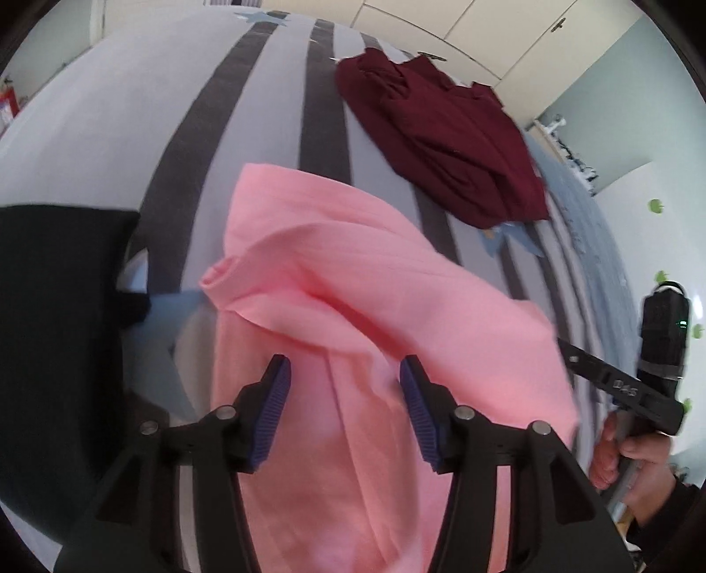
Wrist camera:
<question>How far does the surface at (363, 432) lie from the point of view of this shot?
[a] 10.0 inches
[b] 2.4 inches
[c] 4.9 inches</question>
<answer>c</answer>
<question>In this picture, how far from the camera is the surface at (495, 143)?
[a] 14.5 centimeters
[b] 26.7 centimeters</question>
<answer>b</answer>
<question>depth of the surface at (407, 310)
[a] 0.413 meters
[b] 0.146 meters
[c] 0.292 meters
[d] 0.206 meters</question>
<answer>b</answer>
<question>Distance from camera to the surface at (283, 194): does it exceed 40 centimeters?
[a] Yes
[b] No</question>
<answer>b</answer>
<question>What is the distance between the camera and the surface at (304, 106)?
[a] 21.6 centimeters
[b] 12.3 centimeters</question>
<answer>a</answer>
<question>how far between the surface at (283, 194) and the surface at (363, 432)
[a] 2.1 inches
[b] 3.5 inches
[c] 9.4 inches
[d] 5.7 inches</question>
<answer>d</answer>
